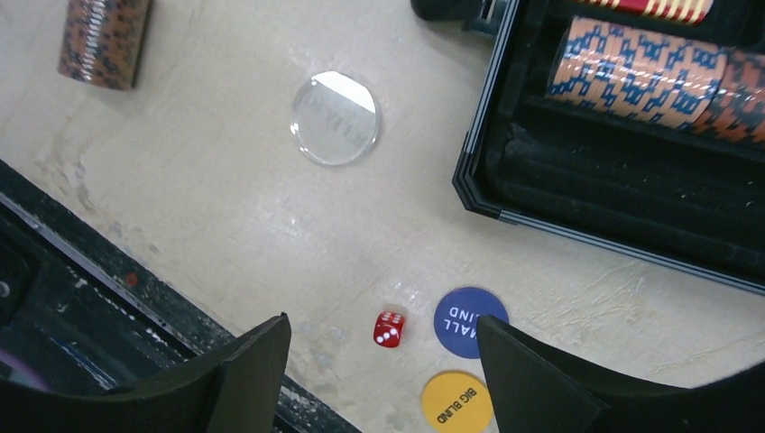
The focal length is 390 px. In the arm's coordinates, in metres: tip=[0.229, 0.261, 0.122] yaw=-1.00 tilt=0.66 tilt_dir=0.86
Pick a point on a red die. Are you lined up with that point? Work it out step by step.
Red die: pixel (389, 327)
Going straight down, the gripper lands at: (421, 258)
Offset right in the image ≈ -0.018 m
Offset up in the image ≈ -0.042 m
Image right, in the arm's axes = (cos(yaw), sin(yaw)) = (cos(-1.00), sin(-1.00)) = (0.540, -0.841)
Image up, in the arm's axes = (-sin(yaw), cos(yaw)) = (0.841, 0.540)
Move = offset right × image right + offset up × image up = -0.018 × (0.540, -0.841) + (-0.042) × (0.841, 0.540) = (-0.045, -0.008) m
Goal = tip + move = (0.229, 0.261) + (-0.045, -0.008) = (0.184, 0.253) m
Length of the move = √((-0.045)² + (-0.008)²) = 0.046 m
Lined up (within 0.02 m)? 0.046 ≥ 0.02, so no
